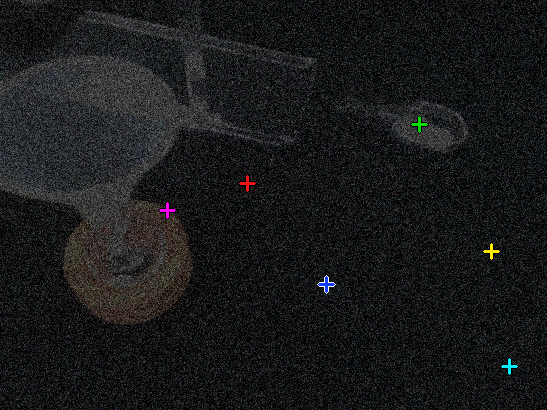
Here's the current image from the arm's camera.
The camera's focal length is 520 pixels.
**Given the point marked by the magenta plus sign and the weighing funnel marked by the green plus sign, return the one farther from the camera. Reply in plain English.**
That would be the weighing funnel marked by the green plus sign.

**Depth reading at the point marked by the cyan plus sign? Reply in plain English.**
Somewhere near 0.347m.

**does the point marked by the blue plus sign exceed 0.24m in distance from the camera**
Yes

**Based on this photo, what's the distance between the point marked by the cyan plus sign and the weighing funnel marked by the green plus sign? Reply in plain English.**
Approximately 0.200m.

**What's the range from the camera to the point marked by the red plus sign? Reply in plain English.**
The point marked by the red plus sign sits about 0.409m away.

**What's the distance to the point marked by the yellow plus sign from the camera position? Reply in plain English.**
Close to 0.389m.

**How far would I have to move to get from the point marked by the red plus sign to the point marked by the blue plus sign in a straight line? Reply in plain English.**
About 0.102m apart.

